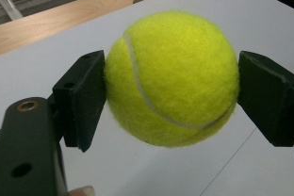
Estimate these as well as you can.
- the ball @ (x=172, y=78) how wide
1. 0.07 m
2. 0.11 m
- 1.
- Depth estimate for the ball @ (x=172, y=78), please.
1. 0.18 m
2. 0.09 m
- 2.
